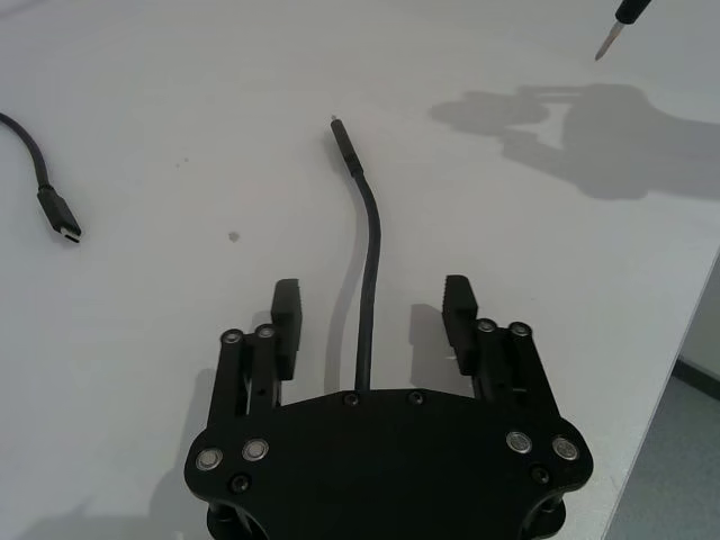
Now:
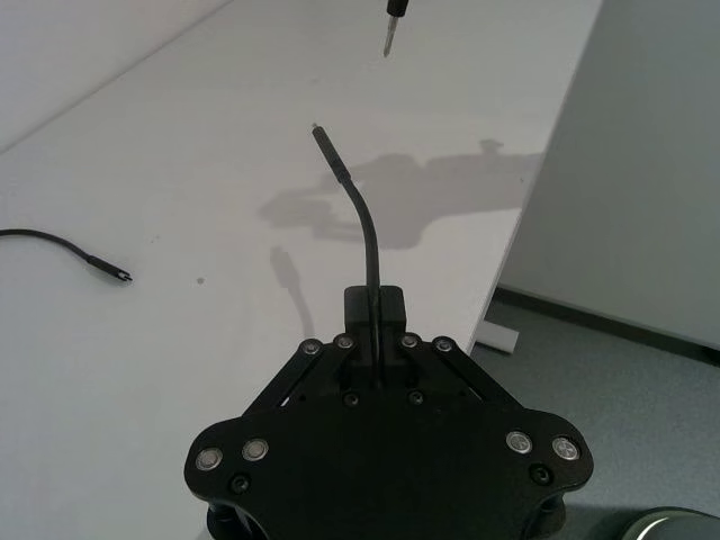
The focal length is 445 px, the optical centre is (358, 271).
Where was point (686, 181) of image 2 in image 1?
out of view
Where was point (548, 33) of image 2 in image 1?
out of view
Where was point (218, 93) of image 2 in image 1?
out of view
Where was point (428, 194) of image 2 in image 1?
[590, 162]
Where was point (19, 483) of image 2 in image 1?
out of view
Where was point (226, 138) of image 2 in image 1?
[314, 40]
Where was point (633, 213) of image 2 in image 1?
out of view
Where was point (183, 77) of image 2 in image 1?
out of view
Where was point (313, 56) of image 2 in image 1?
out of view
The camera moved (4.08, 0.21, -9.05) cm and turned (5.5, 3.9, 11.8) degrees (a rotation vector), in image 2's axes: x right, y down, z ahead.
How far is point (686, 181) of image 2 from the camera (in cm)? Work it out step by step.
Match in image 1: out of view, so can't triangulate
Depth by eye ≈ 76.7 cm
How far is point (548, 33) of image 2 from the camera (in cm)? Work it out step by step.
Match in image 1: out of view, so can't triangulate
Depth by eye ≈ 47.6 cm
